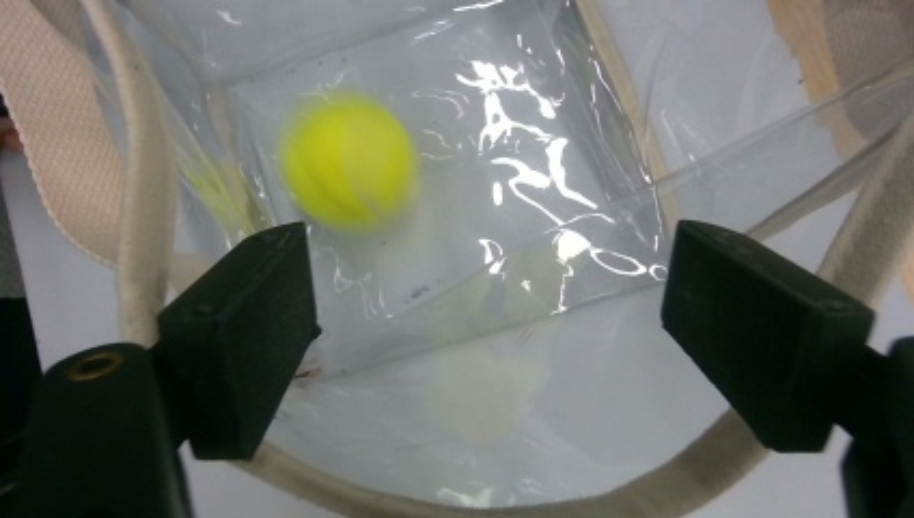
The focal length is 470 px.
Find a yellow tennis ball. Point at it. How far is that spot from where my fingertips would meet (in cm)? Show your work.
Where the fingertips would meet: at (493, 286), depth ≈ 11.2 cm
Yellow tennis ball: at (348, 156), depth ≈ 27.0 cm
Ahead = object depth - fingertip depth = 27.0 - 11.2 = 15.8 cm
Right of the fingertips ≈ -7.1 cm
Down from the fingertips ≈ -6.5 cm
Straight-line distance = √(ahead² + right² + down²) = √(15.8² + (-7.1)² + (-6.5)²) = 18.5 cm
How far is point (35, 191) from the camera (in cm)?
30.0
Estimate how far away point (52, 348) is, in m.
0.286
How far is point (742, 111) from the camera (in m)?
0.281
